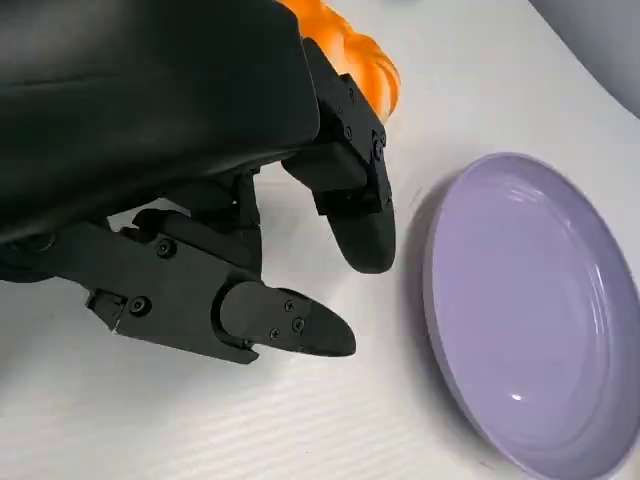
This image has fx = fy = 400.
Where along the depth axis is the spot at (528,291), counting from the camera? ~10 inches
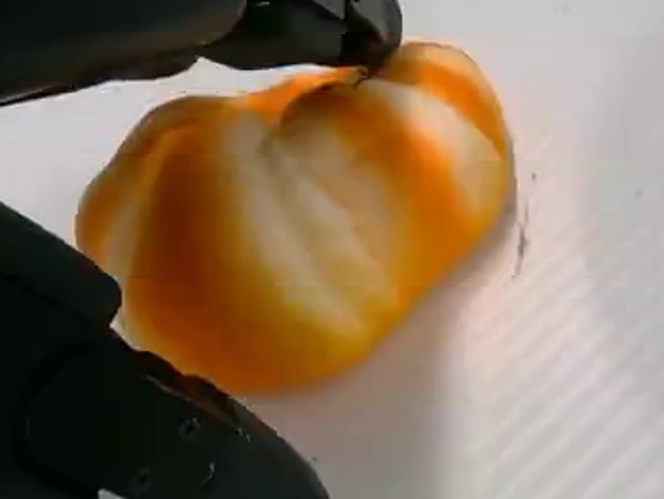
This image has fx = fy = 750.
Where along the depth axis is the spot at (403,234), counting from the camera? ~6 inches
